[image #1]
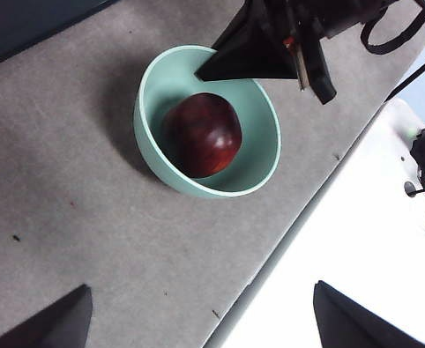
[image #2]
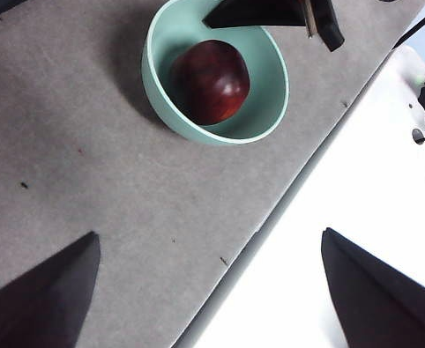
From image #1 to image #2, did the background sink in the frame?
No

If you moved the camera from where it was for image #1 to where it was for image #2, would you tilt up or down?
Down

